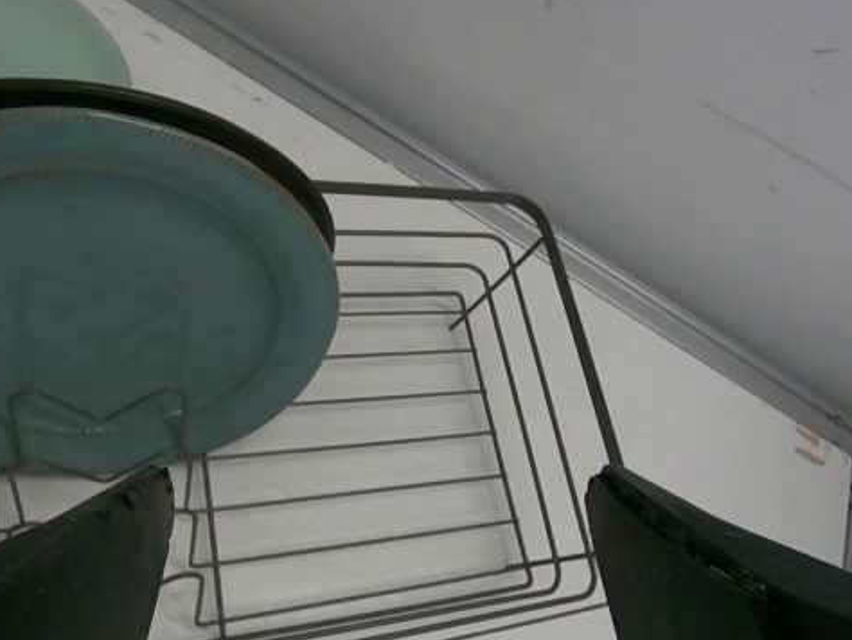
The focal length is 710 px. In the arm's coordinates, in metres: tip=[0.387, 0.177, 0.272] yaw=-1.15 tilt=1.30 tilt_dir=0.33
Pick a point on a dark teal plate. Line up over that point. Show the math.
Dark teal plate: pixel (78, 286)
Where the gripper would land: (226, 624)
Offset right in the picture ≈ -0.088 m
Offset up in the picture ≈ 0.120 m
Picture right, in the arm's axes = (cos(yaw), sin(yaw)) = (cos(-1.15), sin(-1.15)) = (0.408, -0.913)
Picture up, in the arm's axes = (-sin(yaw), cos(yaw)) = (0.913, 0.408)
Move = offset right * picture right + offset up * picture up = -0.088 * (0.408, -0.913) + 0.120 * (0.913, 0.408) = (0.074, 0.129) m
Target = tip + move = (0.387, 0.177) + (0.074, 0.129) = (0.461, 0.306) m
Length of the move = sqrt(0.074^2 + 0.129^2) = 0.149 m
Lined up to begin with (within 0.02 m)? 0.149 >= 0.02, so no
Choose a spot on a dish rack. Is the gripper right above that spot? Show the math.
Dish rack: pixel (401, 515)
Where the gripper would land: (226, 624)
Offset right in the picture ≈ 0.104 m
Offset up in the picture ≈ 0.068 m
Picture right, in the arm's axes = (cos(yaw), sin(yaw)) = (cos(-1.15), sin(-1.15)) = (0.408, -0.913)
Picture up, in the arm's axes = (-sin(yaw), cos(yaw)) = (0.913, 0.408)
Move = offset right * picture right + offset up * picture up = 0.104 * (0.408, -0.913) + 0.068 * (0.913, 0.408) = (0.105, -0.067) m
Target = tip + move = (0.387, 0.177) + (0.105, -0.067) = (0.492, 0.110) m
Length of the move = sqrt(0.105^2 + (-0.067)^2) = 0.125 m
Lined up (within 0.02 m)? 0.125 >= 0.02, so no
